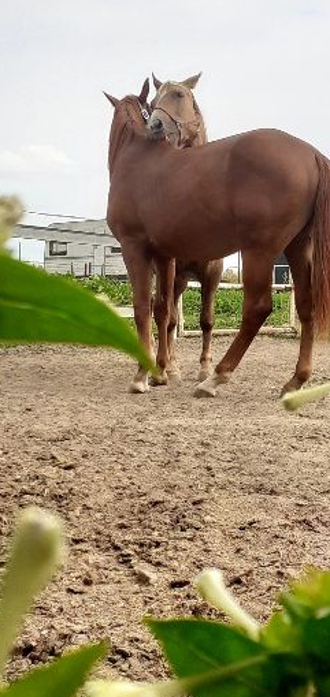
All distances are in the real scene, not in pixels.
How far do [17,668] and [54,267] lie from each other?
51.5 ft

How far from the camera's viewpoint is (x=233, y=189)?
4.51 m

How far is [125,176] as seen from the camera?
16.8 ft

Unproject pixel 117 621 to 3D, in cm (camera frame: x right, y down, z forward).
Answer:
(-7, 37, 147)

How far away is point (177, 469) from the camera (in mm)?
2563

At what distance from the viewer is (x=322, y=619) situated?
200 millimetres

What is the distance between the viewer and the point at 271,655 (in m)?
0.21

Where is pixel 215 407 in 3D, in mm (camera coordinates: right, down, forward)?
(180, 212, 3821)

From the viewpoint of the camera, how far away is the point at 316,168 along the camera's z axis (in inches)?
174

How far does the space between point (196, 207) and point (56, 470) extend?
2412 millimetres

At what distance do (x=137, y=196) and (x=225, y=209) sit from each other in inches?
23.3

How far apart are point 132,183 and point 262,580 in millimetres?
3606

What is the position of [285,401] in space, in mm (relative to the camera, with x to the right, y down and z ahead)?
(35, 15, 308)

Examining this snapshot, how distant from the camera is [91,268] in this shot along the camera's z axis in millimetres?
16095

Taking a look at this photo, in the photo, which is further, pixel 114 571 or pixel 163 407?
pixel 163 407

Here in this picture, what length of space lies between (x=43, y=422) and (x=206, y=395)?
103 cm

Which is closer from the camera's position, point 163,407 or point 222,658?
point 222,658

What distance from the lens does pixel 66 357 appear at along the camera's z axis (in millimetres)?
6110

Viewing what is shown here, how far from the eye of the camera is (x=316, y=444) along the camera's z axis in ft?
9.76

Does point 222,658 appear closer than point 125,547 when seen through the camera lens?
Yes

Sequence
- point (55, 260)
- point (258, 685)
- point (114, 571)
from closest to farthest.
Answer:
1. point (258, 685)
2. point (114, 571)
3. point (55, 260)

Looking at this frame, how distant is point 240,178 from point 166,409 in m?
1.19

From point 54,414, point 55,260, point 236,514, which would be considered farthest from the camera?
point 55,260
